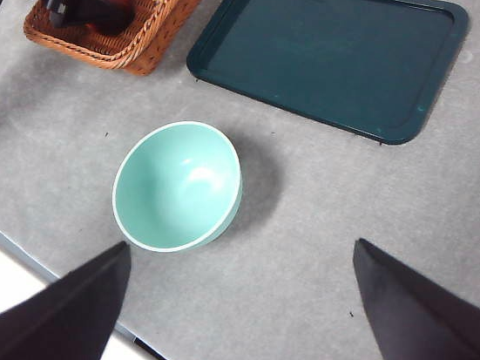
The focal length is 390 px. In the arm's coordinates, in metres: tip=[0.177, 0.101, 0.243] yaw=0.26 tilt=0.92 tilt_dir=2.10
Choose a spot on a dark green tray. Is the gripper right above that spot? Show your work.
Dark green tray: pixel (352, 58)
Going straight down, the gripper lands at: (332, 326)
Gap right in the picture: about 0.047 m
Gap up in the picture: about 0.249 m
Picture right, in the arm's axes = (cos(yaw), sin(yaw)) = (cos(0.26), sin(0.26)) = (0.966, 0.257)
Picture up, in the arm's axes = (-sin(yaw), cos(yaw)) = (-0.257, 0.966)
Move = gap right * picture right + gap up * picture up = 0.047 * (0.966, 0.257) + 0.249 * (-0.257, 0.966) = (-0.019, 0.253) m
Target = tip + move = (0.177, 0.101) + (-0.019, 0.253) = (0.158, 0.354) m
Length of the move = sqrt((-0.019)^2 + 0.253^2) = 0.254 m
Lined up (within 0.02 m)? 0.254 >= 0.02, so no
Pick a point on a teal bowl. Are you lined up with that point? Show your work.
Teal bowl: pixel (178, 189)
Going straight down, the gripper lands at: (332, 326)
Gap right in the picture: about -0.139 m
Gap up in the picture: about 0.128 m
Picture right, in the arm's axes = (cos(yaw), sin(yaw)) = (cos(0.26), sin(0.26)) = (0.966, 0.257)
Picture up, in the arm's axes = (-sin(yaw), cos(yaw)) = (-0.257, 0.966)
Move = gap right * picture right + gap up * picture up = -0.139 * (0.966, 0.257) + 0.128 * (-0.257, 0.966) = (-0.167, 0.088) m
Target = tip + move = (0.177, 0.101) + (-0.167, 0.088) = (0.010, 0.189) m
Length of the move = sqrt((-0.167)^2 + 0.088^2) = 0.189 m
Lined up (within 0.02 m)? 0.189 >= 0.02, so no
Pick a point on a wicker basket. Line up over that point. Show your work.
Wicker basket: pixel (135, 50)
Going straight down, the gripper lands at: (332, 326)
Gap right in the picture: about -0.169 m
Gap up in the picture: about 0.263 m
Picture right, in the arm's axes = (cos(yaw), sin(yaw)) = (cos(0.26), sin(0.26)) = (0.966, 0.257)
Picture up, in the arm's axes = (-sin(yaw), cos(yaw)) = (-0.257, 0.966)
Move = gap right * picture right + gap up * picture up = -0.169 * (0.966, 0.257) + 0.263 * (-0.257, 0.966) = (-0.231, 0.211) m
Target = tip + move = (0.177, 0.101) + (-0.231, 0.211) = (-0.054, 0.312) m
Length of the move = sqrt((-0.231)^2 + 0.211^2) = 0.313 m
Lined up to begin with (within 0.02 m)? 0.313 >= 0.02, so no
